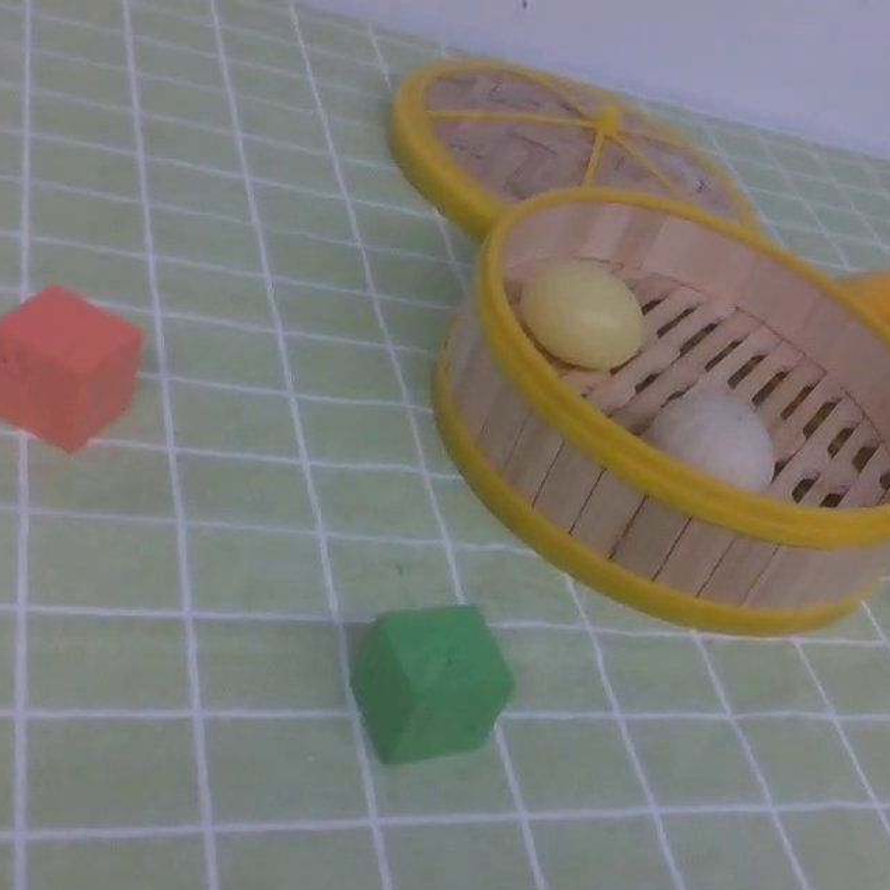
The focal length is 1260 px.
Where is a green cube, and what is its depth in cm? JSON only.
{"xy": [429, 667], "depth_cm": 37.8}
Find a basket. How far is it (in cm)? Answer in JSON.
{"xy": [742, 562], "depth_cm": 46.8}
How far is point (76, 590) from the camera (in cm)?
39.1
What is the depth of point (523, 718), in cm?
42.4
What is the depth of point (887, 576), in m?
0.568
